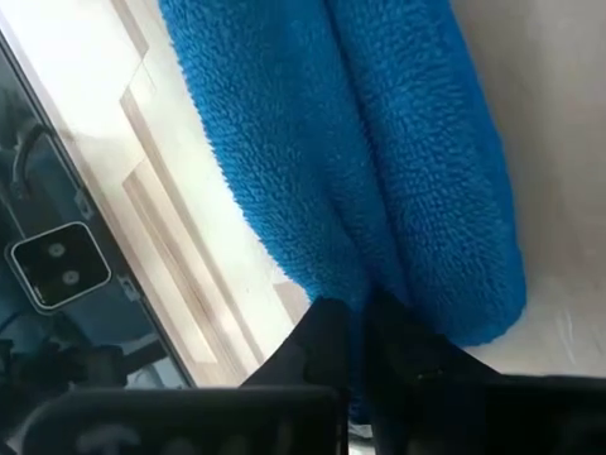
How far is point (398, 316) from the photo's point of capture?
3.30 inches

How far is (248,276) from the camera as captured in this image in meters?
0.170

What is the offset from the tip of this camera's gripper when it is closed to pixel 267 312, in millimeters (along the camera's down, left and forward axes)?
(16, 26, 62)

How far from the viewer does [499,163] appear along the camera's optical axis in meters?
0.078

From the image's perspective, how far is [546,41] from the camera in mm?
71

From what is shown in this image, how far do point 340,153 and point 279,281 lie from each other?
8.1 cm

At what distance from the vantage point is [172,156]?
17.1 centimetres

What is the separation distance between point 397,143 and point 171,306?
198mm

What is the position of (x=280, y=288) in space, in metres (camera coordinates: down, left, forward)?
(0.023, 0.008, 0.157)

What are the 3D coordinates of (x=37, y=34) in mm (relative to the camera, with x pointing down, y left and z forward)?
(-100, 138, 212)

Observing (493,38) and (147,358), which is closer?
(493,38)

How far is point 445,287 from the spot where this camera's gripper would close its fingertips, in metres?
0.029

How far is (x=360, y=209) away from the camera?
87 mm

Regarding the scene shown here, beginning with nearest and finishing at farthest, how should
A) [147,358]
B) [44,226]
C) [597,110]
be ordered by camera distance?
[597,110] < [44,226] < [147,358]

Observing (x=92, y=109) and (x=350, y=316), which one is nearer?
(x=350, y=316)

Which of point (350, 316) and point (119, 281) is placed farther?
point (119, 281)

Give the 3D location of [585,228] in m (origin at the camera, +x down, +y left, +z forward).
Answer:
(0.000, -0.055, 0.079)

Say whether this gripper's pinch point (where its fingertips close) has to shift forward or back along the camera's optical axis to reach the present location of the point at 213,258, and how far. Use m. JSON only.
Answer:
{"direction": "forward", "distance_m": 0.074}

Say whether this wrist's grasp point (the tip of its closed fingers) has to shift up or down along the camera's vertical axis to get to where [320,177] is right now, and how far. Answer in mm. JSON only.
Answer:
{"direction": "up", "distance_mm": 29}

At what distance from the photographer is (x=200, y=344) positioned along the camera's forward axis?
236 millimetres

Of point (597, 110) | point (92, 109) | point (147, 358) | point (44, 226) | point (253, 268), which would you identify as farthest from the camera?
point (147, 358)

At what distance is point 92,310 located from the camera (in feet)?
0.857

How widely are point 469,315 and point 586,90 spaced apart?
48 millimetres

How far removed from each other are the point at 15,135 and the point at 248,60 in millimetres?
273

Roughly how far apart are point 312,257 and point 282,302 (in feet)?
0.250

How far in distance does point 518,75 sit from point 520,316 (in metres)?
0.051

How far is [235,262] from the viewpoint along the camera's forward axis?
17.2 cm
